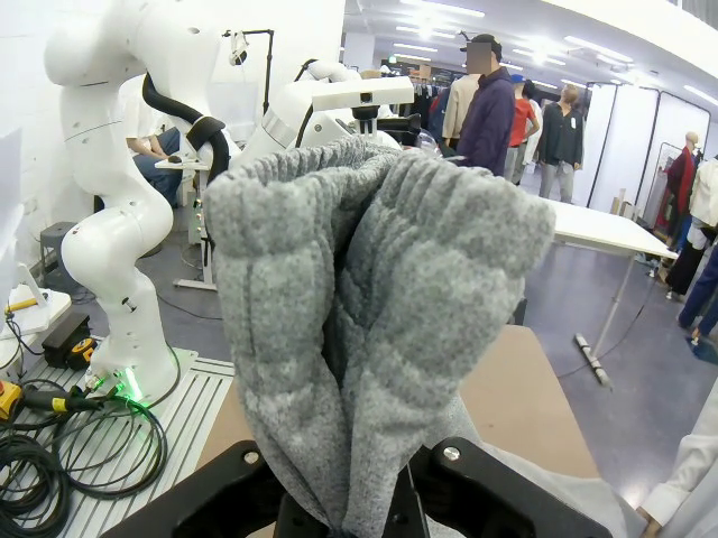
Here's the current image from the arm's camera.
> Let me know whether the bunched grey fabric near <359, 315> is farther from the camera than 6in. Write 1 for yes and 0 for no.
0
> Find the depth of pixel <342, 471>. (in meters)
0.086
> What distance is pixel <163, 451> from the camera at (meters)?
0.625
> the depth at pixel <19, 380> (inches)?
26.3
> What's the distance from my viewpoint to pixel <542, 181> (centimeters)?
403.8
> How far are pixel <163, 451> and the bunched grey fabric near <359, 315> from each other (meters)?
0.705
